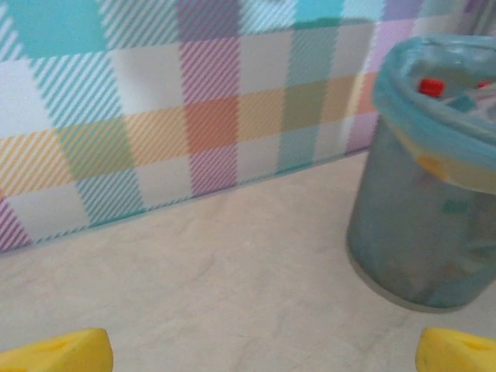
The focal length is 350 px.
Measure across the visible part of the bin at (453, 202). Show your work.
True size ≈ 36.9 cm
Edge pixels: (434, 310), (484, 37)
Apparent size = √((484 − 434)² + (310 − 37)²) = 278 px
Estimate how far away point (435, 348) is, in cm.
8.5
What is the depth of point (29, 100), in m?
0.412
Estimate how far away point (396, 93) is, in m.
0.343
